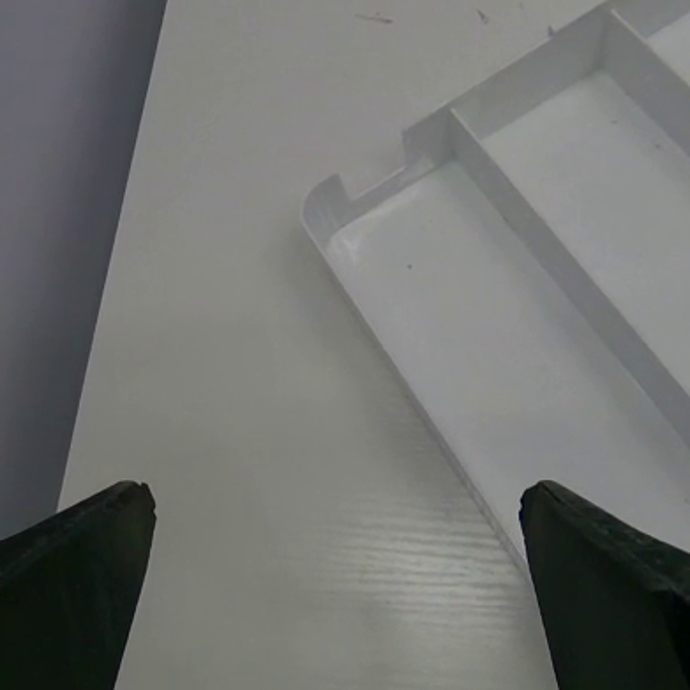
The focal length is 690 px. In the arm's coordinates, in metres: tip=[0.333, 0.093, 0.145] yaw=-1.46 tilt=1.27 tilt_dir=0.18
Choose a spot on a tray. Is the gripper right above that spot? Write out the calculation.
Tray: pixel (498, 337)
Spot straight below the gripper: (417, 577)
Gap right in the picture ≈ 0.039 m
Gap up in the picture ≈ 0.095 m
Picture right, in the arm's axes = (cos(yaw), sin(yaw)) = (cos(-1.46), sin(-1.46)) = (0.111, -0.994)
Picture up, in the arm's axes = (-sin(yaw), cos(yaw)) = (0.994, 0.111)
Move = gap right × picture right + gap up × picture up = 0.039 × (0.111, -0.994) + 0.095 × (0.994, 0.111) = (0.099, -0.028) m
Target = tip + move = (0.333, 0.093) + (0.099, -0.028) = (0.432, 0.065) m
Distance to move = √(0.099² + (-0.028)²) = 0.103 m
Lined up (within 0.02 m)? 0.103 ≥ 0.02, so no
